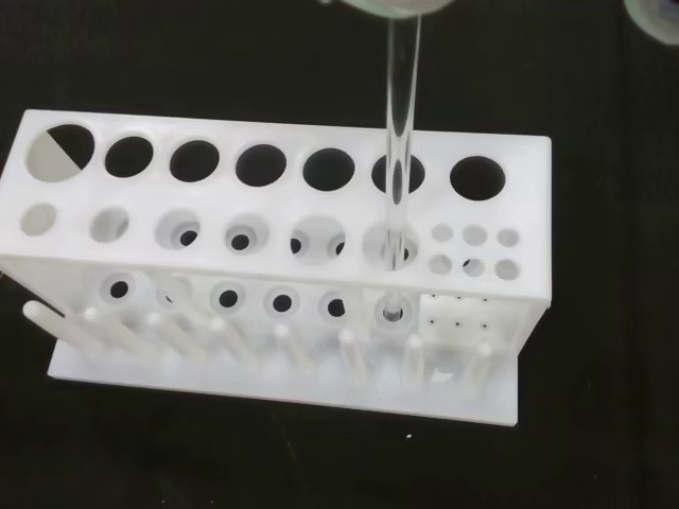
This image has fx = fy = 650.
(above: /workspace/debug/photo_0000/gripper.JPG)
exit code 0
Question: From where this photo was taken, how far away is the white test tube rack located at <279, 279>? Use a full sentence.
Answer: Judging by eye, the white test tube rack located at <279, 279> is 254 millimeters from the camera.

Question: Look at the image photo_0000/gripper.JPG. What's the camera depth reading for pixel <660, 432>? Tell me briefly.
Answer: The range from the camera to pixel <660, 432> is 300 millimeters.

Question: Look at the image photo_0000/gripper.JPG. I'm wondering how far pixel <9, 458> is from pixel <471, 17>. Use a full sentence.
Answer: The segment joining pixel <471, 17> and pixel <9, 458> has a length of 357 millimeters.

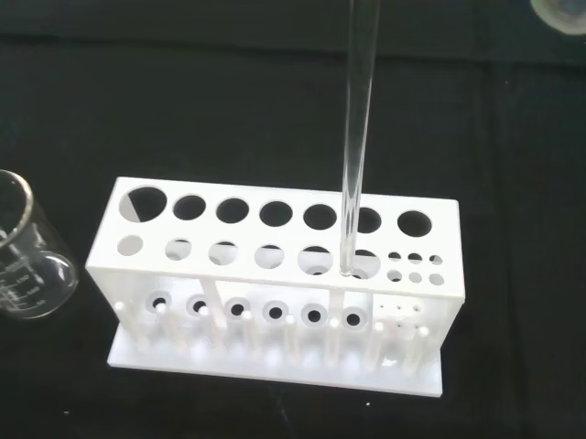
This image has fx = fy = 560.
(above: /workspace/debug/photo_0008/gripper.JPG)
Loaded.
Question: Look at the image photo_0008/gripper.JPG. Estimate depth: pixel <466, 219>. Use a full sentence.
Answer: Relative to the camera, pixel <466, 219> sits at a depth of 465 millimeters.

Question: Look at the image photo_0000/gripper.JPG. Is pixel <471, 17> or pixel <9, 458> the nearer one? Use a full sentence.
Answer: Comparing how far pixel <471, 17> and pixel <9, 458> are from the camera, the nearer is pixel <9, 458>.

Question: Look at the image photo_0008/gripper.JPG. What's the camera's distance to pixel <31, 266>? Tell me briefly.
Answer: In camera coordinates, pixel <31, 266> has a depth of 380 millimeters.

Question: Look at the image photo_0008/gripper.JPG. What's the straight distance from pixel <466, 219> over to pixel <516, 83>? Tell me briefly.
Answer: Pixel <466, 219> and pixel <516, 83> are 178 millimeters apart.

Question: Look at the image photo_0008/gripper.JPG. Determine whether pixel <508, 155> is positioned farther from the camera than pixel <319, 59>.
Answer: no

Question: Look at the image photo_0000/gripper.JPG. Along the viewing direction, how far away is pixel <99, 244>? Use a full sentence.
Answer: The estimated depth of pixel <99, 244> from the camera is 263 millimeters.

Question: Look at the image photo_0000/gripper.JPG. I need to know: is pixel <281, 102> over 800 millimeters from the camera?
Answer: no

